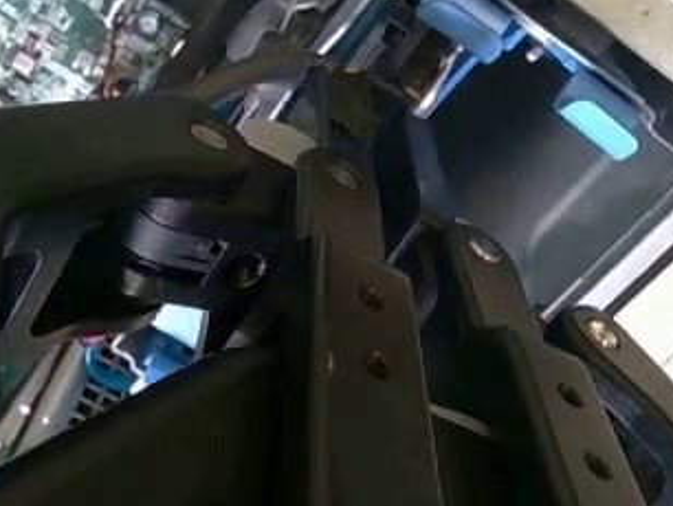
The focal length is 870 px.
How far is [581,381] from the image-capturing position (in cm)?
9.8

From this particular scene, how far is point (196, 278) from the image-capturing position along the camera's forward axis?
114mm

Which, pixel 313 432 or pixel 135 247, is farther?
pixel 135 247

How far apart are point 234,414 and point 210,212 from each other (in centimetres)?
3.4

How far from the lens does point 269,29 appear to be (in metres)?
0.210

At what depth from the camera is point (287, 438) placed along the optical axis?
0.257 feet

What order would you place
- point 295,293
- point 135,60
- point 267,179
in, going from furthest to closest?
point 135,60
point 267,179
point 295,293

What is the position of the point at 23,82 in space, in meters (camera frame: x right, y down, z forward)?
(-0.113, -0.061, 0.307)

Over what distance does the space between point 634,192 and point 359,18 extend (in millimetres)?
69

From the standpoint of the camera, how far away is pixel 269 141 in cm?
12.3

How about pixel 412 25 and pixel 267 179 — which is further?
pixel 412 25

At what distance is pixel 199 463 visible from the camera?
0.247 ft

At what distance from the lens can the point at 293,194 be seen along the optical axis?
0.375 ft

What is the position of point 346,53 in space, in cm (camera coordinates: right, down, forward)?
(0.2, -3.8, 16.4)

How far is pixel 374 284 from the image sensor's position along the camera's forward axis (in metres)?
0.096

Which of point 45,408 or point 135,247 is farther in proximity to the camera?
point 45,408

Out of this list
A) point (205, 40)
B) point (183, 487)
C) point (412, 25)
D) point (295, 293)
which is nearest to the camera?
point (183, 487)

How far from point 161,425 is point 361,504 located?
1.9 centimetres

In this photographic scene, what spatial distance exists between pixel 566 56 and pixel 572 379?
0.278 feet

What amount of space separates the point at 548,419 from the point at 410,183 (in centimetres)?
5.4

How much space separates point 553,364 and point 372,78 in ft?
0.265

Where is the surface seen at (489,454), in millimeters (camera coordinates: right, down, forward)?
(16, 20, 91)

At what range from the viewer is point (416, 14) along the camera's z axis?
15.5cm
